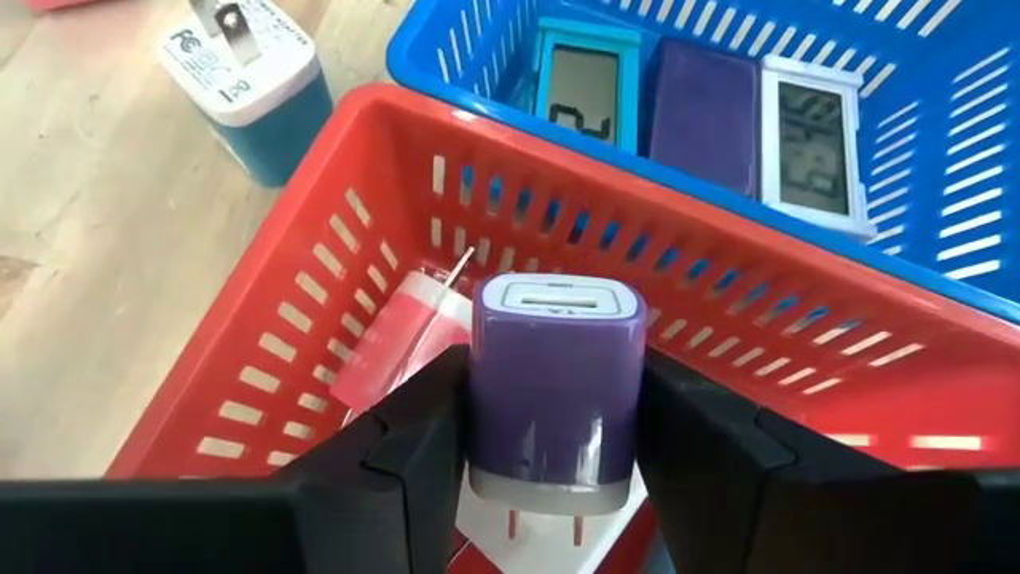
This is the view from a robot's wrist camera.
Q: Test: the purple-topped wall charger seen at (557, 383) width greater than 6 cm?
A: no
Q: Give the depth of the red tray seen at (303, 345) relative to the camera.
A: 11.2 cm
